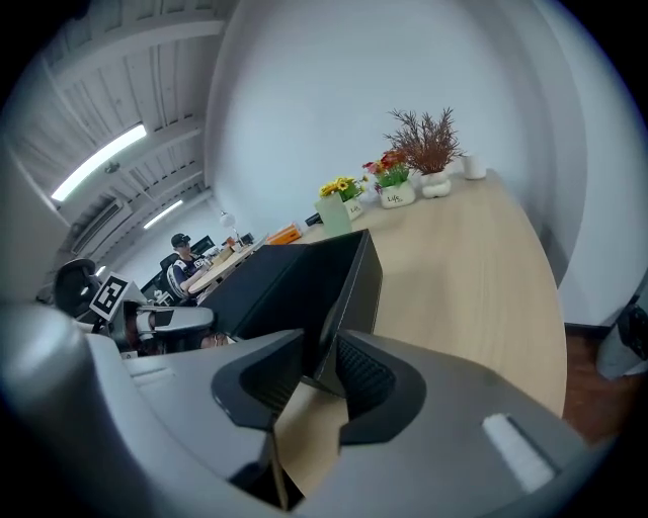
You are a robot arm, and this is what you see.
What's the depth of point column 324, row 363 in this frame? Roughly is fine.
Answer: 4 in.
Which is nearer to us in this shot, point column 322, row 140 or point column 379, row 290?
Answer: Point column 379, row 290.
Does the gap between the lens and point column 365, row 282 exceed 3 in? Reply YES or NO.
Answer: YES.
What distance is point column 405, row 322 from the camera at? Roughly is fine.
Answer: 7 in.
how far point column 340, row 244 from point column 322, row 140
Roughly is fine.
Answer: 39 in.
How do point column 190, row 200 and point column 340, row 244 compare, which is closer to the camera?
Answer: Point column 340, row 244.
